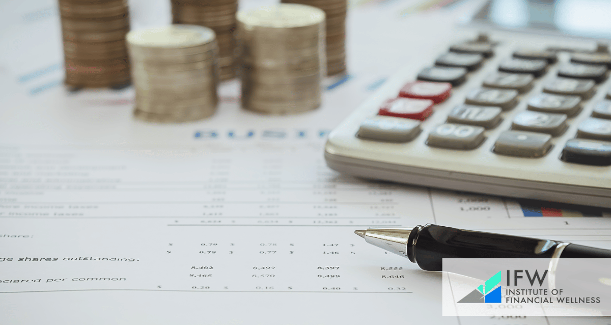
Would the coin pile at [281, 58] make it through a 4 centimeters-wide passage? (Y/N)
Y
In three-dimensional space, how far apart are the coin pile at [281, 58] and the gray calculator button at [389, 129]? Report lengths in cm. Answer in a sentence.
The coin pile at [281, 58] and the gray calculator button at [389, 129] are 5.2 centimeters apart.
Which one is closer to the lens, the coin pile at [281, 58] or the gray calculator button at [389, 129], in this image? Answer in a sentence.
Comparing how far the coin pile at [281, 58] and the gray calculator button at [389, 129] are from the camera, the nearer is the gray calculator button.
How far from the camera would you say the red calculator button at [407, 108] is? Report lengths in cm. Answer in a sentence.
The distance from the camera to the red calculator button at [407, 108] is 23.1 centimeters.
From the image, estimate how long the gray calculator button at [389, 129] really is. Report lengths in cm. Answer in a sentence.
The object referred to as the gray calculator button at [389, 129] is roughly 1.5 centimeters long.
